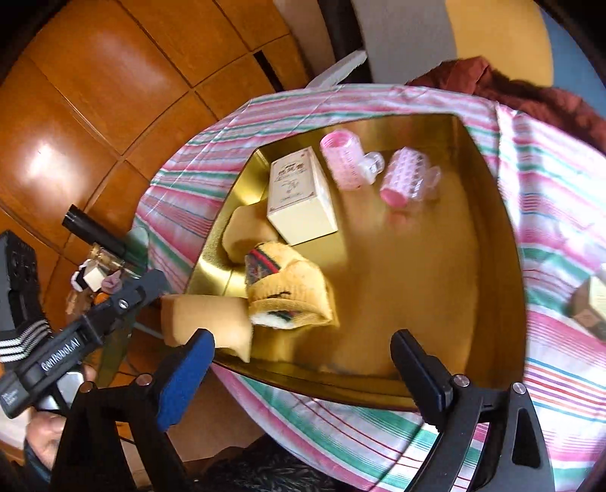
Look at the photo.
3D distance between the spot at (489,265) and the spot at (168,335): 0.261 meters
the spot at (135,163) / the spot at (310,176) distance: 0.759 meters
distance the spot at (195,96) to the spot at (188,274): 0.814 meters
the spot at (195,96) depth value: 0.671 meters
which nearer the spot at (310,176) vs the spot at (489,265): the spot at (489,265)
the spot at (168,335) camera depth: 0.148 meters
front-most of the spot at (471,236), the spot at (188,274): the spot at (471,236)
